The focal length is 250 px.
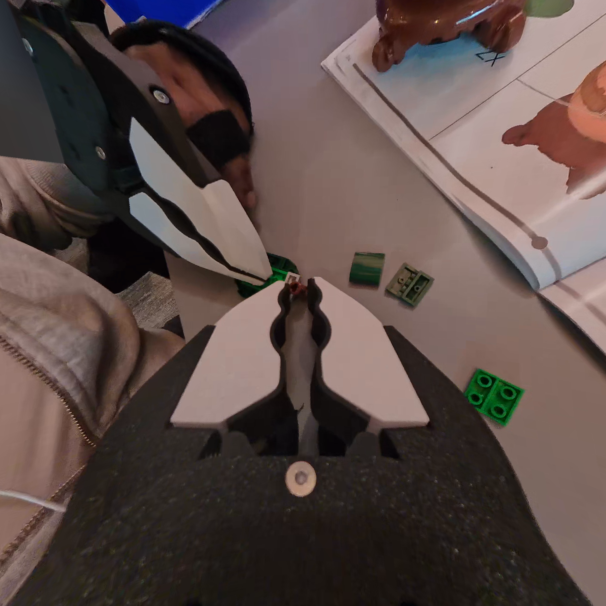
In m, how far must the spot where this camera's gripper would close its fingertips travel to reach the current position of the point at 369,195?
0.065

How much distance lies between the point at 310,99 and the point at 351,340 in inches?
7.08

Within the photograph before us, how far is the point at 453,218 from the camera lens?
0.415ft

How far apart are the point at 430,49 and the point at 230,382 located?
0.686 feet

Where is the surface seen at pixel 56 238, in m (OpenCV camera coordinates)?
(-0.284, -0.075, 0.293)

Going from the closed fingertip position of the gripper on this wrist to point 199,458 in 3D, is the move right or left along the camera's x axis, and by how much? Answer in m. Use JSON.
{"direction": "left", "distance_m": 0.021}

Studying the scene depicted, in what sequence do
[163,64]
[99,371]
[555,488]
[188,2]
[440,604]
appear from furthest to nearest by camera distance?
1. [188,2]
2. [99,371]
3. [163,64]
4. [555,488]
5. [440,604]

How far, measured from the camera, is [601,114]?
103mm

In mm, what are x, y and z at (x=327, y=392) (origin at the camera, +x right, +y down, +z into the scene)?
(7, 25, 70)

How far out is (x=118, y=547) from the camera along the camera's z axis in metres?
0.041

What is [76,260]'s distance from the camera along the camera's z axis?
37.0cm

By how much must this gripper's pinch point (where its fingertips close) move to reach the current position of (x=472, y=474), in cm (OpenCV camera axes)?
(3.7, 4.6, -9.0)

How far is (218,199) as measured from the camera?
0.121m

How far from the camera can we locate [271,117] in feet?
0.623

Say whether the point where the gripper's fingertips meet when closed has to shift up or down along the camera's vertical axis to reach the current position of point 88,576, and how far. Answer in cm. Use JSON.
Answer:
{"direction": "down", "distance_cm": 5.2}

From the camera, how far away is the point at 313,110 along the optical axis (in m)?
0.175

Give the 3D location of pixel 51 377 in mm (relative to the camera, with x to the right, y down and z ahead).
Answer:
(-155, 46, 157)

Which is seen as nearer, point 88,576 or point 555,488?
point 88,576

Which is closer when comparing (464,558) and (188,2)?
(464,558)

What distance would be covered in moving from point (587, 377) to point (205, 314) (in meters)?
0.196

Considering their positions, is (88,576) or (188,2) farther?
(188,2)

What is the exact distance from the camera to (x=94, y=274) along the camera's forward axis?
329 millimetres

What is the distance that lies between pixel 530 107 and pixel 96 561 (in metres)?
0.207

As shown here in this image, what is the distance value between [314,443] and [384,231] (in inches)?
4.69

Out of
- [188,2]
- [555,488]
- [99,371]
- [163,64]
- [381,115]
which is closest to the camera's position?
[555,488]

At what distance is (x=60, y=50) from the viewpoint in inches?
4.01

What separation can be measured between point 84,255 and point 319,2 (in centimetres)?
39.5
